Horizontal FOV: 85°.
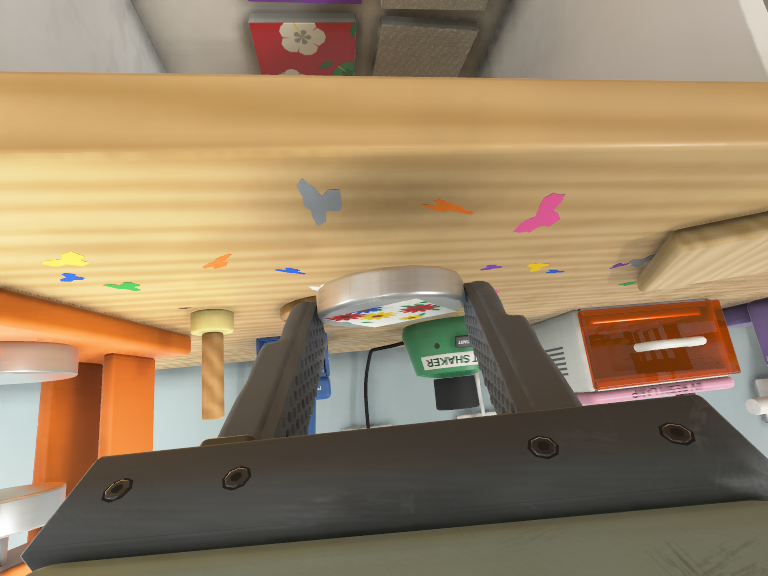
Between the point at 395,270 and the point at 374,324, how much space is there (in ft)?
0.154

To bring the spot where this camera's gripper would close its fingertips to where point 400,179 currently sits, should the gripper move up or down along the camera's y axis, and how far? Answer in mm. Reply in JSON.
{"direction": "up", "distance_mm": 49}

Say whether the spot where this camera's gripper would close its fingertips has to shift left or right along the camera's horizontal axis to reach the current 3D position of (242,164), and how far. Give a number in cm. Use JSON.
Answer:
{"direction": "left", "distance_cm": 4.8}

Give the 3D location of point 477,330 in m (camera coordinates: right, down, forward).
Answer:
(0.030, 0.013, 0.132)

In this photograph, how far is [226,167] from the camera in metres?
0.131

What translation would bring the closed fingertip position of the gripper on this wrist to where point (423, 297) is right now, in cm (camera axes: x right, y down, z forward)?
(0.9, -0.7, -2.9)

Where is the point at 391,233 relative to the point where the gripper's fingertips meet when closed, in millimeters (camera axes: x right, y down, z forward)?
(0, -37, 38)

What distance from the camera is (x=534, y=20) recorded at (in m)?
0.465

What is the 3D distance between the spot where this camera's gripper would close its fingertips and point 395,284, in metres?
0.034

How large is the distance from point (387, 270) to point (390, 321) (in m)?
0.043

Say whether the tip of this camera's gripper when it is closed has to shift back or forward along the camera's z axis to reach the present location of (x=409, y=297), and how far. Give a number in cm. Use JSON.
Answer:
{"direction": "back", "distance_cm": 3.1}

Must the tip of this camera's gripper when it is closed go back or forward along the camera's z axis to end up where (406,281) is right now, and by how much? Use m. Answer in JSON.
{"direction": "back", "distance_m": 0.031}

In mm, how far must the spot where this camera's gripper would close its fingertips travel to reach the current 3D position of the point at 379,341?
473

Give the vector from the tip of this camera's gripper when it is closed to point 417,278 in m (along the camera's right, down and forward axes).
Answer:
(0.007, -0.013, -0.030)

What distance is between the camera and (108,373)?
33.3 centimetres

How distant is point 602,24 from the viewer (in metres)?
0.361

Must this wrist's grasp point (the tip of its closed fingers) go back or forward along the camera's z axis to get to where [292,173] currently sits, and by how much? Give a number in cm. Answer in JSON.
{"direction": "back", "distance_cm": 2.5}

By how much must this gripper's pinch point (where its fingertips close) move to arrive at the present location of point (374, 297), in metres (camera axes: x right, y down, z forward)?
(-0.007, -0.007, -0.032)

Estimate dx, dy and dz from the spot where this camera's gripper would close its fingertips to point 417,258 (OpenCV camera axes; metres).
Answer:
(0.016, -0.028, 0.081)

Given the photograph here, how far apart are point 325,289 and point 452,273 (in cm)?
4.4
